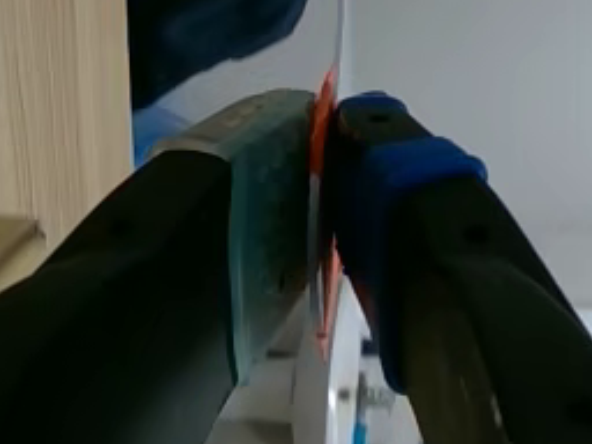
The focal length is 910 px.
Please report the distance between the lens and the surface at column 544, row 3. Answer: About 1.498 meters.
how much behind the surface at column 556, row 380 is the surface at column 21, row 139 Answer: About 0.337 meters.
Which is closer: the surface at column 61, row 3, the surface at column 306, row 58? Answer: The surface at column 61, row 3.
Please report the distance between the lens and the surface at column 12, row 100. Answer: About 0.395 meters.
